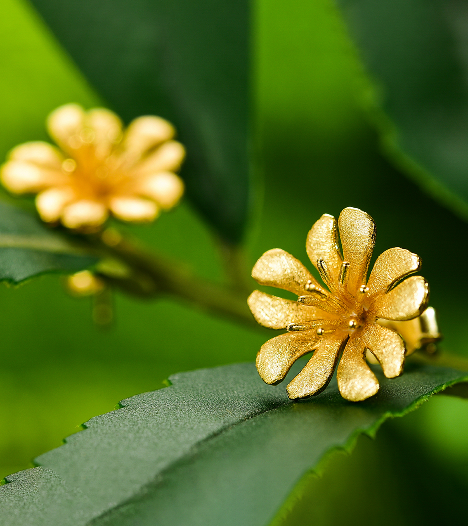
how far away is the gold flower earring seen at 341,310 from the camera in this shot
I'd estimate 0.065 metres.
how far away is the textured gold petal seen at 357,244 from the camera in this shot
About 0.064 metres from the camera.
I'm wondering how far the textured gold petal seen at 357,244 is from point 466,62.
roughly 0.036 metres
So which is further, point 466,62 or point 339,327?
I think point 466,62.
what depth is point 427,354 at
Depth: 0.075 metres.
